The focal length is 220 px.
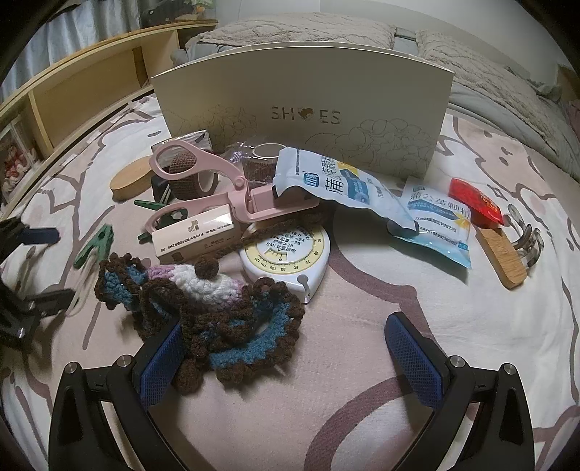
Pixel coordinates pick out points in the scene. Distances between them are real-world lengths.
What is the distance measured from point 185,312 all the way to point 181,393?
42 mm

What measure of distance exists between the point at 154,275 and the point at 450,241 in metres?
0.174

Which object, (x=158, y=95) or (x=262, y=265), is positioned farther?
(x=158, y=95)

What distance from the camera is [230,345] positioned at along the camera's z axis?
0.088 m

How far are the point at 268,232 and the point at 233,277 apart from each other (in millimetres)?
33

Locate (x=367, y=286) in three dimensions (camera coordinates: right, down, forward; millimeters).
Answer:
(42, 21, 117)

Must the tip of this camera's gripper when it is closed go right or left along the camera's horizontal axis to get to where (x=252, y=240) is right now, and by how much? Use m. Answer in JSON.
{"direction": "left", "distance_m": 0.023}

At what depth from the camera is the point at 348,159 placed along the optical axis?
0.196m

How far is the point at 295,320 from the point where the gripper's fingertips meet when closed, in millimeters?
33

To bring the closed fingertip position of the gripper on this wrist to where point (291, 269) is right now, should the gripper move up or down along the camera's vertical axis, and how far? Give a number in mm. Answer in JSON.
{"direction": "up", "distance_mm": 26}

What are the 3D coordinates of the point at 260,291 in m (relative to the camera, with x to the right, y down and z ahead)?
(-0.014, 0.018, 0.095)

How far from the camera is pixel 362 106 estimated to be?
0.149 metres

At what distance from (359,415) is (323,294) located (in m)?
0.065

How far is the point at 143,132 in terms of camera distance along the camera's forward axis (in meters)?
0.305

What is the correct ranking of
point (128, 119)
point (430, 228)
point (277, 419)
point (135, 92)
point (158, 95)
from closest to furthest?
point (277, 419) → point (430, 228) → point (158, 95) → point (128, 119) → point (135, 92)

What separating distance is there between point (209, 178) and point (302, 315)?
13.2 cm

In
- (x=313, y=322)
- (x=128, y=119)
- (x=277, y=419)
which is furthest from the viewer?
(x=128, y=119)

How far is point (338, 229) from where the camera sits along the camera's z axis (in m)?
0.144

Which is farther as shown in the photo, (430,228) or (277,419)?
(430,228)

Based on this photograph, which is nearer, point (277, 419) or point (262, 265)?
point (277, 419)

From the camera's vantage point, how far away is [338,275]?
12.3 centimetres

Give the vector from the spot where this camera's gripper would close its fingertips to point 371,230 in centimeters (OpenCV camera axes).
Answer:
(5.2, -4.9, 1.3)

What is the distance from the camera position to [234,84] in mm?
159

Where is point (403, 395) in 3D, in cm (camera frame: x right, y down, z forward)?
(5.2, 6.8, 7.8)

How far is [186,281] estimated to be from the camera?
9.1 centimetres

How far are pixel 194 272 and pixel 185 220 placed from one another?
0.046m

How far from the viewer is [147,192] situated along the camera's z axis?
0.616 ft
